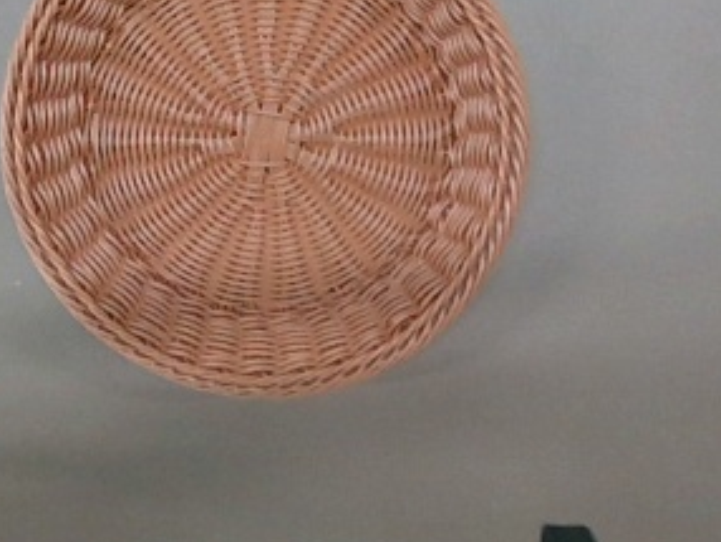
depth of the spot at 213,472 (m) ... 0.64
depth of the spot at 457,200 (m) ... 0.58
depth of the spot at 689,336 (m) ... 0.64
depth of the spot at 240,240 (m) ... 0.60
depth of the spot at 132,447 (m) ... 0.63
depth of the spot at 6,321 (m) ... 0.61
